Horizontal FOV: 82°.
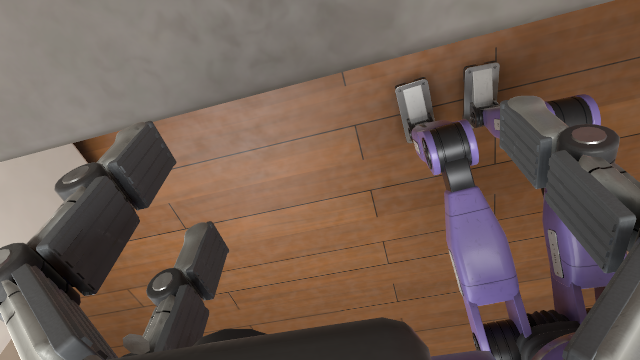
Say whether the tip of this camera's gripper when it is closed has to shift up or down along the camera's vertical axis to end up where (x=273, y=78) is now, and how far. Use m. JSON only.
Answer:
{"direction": "up", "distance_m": 0.090}

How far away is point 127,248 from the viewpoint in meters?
1.561

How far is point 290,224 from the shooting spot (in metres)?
1.479

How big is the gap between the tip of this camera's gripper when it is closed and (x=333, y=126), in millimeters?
1079

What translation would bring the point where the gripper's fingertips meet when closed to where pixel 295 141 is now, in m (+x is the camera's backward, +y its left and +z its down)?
(-1.099, 0.090, -0.122)

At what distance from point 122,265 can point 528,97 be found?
1.809 meters

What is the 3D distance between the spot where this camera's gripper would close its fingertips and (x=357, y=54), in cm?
22.2

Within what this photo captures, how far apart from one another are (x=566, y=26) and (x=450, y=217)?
0.737 m

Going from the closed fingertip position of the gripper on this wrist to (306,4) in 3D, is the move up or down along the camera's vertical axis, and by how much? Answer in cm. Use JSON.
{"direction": "up", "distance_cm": 14.3}

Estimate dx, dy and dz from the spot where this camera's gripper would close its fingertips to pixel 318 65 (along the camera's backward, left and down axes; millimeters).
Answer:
(-198, 9, -100)

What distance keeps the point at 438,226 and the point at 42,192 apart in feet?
4.359

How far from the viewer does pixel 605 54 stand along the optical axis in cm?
107.9

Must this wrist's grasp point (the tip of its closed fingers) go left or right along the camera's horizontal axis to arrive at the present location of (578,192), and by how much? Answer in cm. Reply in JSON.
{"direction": "right", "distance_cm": 6.1}

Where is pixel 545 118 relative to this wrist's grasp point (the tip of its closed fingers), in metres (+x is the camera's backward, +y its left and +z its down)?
(0.033, -0.066, -0.012)

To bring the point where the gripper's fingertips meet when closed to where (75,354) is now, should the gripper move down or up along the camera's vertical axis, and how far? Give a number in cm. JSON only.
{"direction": "down", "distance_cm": 3.9}

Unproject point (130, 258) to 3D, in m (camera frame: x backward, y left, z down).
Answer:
(-1.598, 0.817, 0.339)

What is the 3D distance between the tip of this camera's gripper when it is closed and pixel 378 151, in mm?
1142

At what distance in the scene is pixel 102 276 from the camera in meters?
0.104

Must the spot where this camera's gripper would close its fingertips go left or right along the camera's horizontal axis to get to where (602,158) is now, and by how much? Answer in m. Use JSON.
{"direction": "right", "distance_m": 0.071}

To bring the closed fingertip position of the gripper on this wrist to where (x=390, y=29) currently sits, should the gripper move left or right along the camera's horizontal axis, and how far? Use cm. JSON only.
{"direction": "right", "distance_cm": 5.6}
